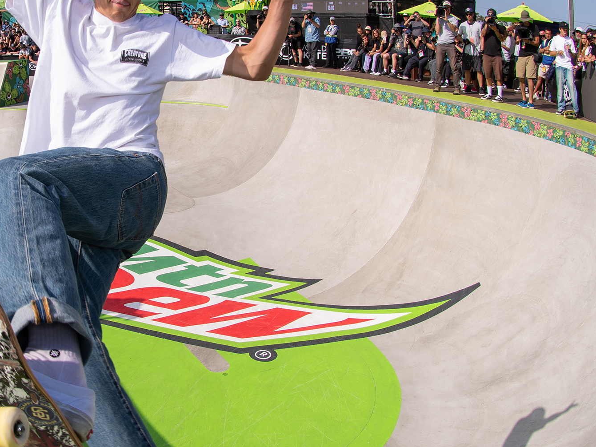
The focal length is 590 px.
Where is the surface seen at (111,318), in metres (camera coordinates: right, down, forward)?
(-2.26, 1.15, 6.92)

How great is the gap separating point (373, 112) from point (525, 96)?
2.74 meters

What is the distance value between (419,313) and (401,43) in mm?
9697

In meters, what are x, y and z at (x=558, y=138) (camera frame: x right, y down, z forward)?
(3.17, -1.09, 7.87)

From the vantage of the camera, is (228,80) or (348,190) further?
(228,80)

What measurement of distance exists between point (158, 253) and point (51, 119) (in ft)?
23.6

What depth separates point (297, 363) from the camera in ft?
20.5

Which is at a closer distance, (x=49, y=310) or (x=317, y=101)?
(x=49, y=310)

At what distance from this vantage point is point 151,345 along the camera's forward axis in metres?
6.39

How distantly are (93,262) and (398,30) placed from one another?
14701 millimetres

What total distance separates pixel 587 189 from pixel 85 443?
683cm

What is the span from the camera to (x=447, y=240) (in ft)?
27.7

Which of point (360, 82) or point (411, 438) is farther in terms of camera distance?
point (360, 82)

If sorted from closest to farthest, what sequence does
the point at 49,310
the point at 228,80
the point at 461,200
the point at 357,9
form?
the point at 49,310 < the point at 461,200 < the point at 228,80 < the point at 357,9

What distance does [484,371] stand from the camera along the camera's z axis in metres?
6.18

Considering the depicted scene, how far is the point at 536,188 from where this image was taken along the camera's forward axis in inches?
310

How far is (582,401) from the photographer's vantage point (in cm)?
523

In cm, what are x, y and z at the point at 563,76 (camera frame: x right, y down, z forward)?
(413, -237, 997)

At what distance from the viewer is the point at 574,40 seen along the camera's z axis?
10.9m

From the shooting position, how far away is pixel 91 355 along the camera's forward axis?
5.46 feet

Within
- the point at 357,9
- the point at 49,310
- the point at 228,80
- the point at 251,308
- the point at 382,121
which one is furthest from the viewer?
the point at 357,9

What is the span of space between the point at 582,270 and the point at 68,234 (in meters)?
5.96

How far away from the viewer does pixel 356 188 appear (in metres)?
10.1
